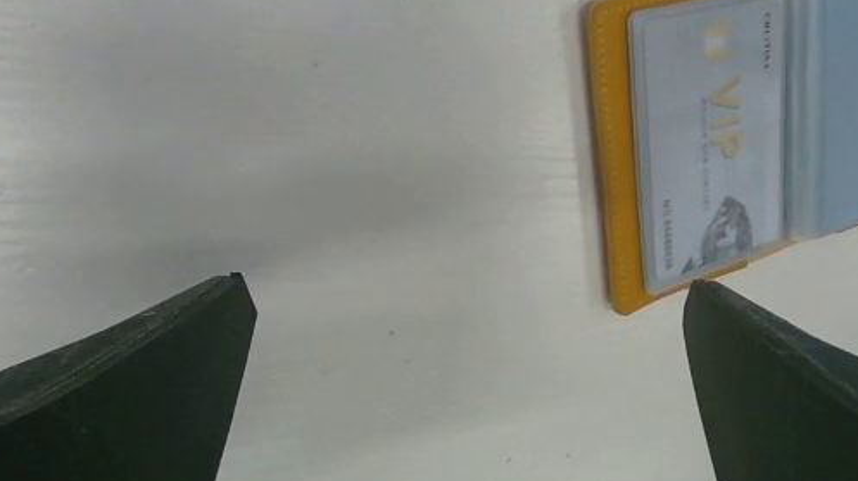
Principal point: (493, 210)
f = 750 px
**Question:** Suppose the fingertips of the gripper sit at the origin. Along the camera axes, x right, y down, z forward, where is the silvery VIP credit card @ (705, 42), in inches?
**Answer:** (2.8, -2.7, 3.2)

